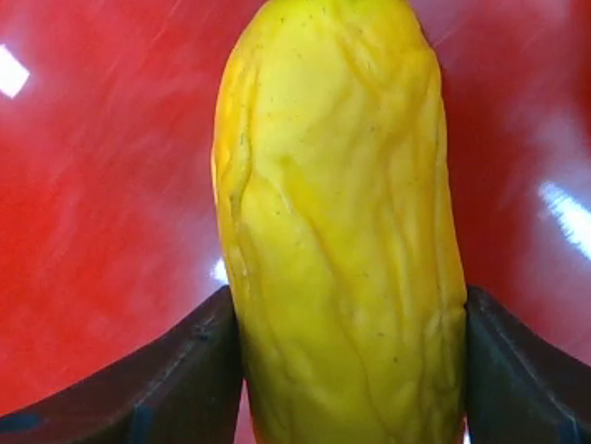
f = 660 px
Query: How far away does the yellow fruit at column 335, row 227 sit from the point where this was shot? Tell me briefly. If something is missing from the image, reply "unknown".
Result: 110 millimeters.
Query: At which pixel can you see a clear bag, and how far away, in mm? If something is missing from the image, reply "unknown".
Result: unknown
